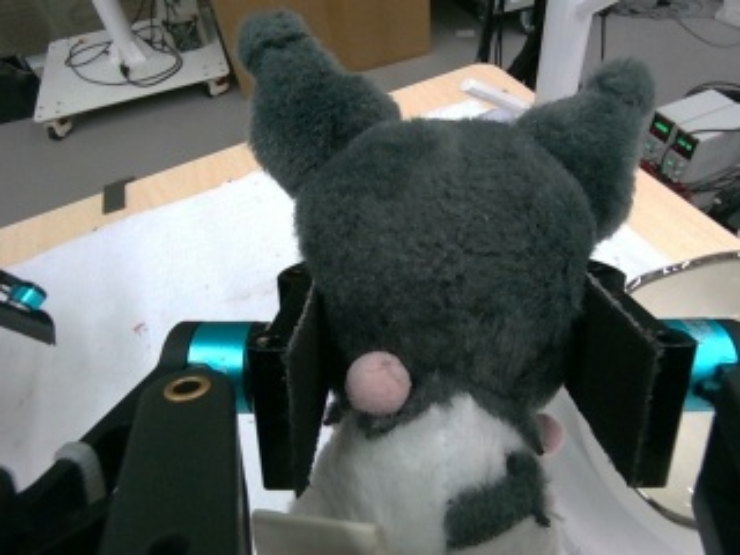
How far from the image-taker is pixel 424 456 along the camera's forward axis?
0.074m

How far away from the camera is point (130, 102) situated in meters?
1.919

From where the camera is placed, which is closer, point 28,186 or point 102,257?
point 102,257

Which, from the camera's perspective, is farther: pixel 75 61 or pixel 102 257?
pixel 75 61

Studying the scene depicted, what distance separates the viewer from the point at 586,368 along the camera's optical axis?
0.092m

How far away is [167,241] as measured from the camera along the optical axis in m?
0.427

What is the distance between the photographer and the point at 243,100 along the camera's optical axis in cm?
184.4

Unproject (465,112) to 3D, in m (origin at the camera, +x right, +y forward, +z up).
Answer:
(0.097, 0.503, 0.167)

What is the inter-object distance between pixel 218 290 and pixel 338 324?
0.312 meters

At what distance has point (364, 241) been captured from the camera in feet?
0.278

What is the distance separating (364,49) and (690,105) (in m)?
1.143

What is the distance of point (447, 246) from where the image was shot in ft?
0.266

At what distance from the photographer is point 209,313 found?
0.369 m

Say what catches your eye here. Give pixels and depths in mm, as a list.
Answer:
- grey plush toy (447, 287): 81 mm

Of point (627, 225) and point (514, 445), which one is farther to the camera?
point (627, 225)

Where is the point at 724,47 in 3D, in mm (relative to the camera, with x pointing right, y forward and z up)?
(1277, 1738, 828)

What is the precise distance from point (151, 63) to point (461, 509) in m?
2.186

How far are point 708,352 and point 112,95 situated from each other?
2072 millimetres
